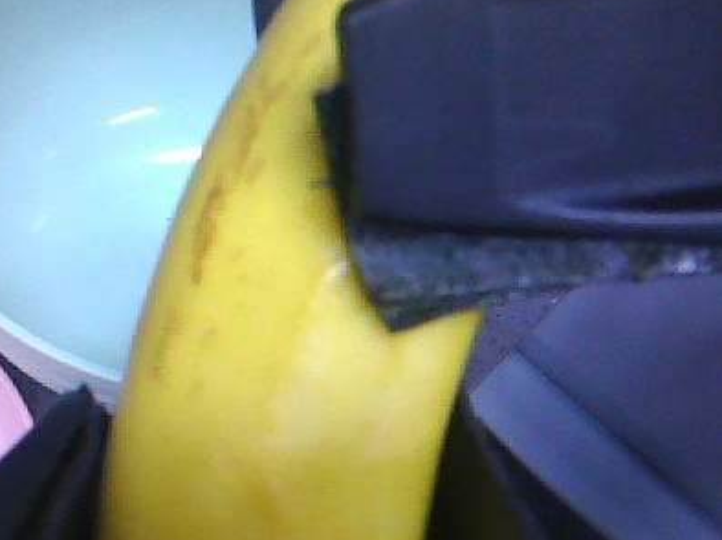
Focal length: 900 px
Give me the range from the camera to the point at [488, 440]. The point at [488, 440] is at a depth of 0.107 m.
Give me the range from the camera to the point at [160, 17]. The point at [160, 17] is at a depth of 0.361 m.
Give me the range from the camera to the point at [207, 385]. The point at [207, 385] is at a depth of 0.094 m.
Give me the range from the camera to the point at [325, 352]. The point at [325, 352] is at a depth of 0.093 m.
Give me the range from the camera to the point at [671, 152]. The point at [671, 152] is at a depth of 0.081 m.
Give me the range from the camera to the point at [702, 169]. The point at [702, 169] is at a depth of 0.081 m.
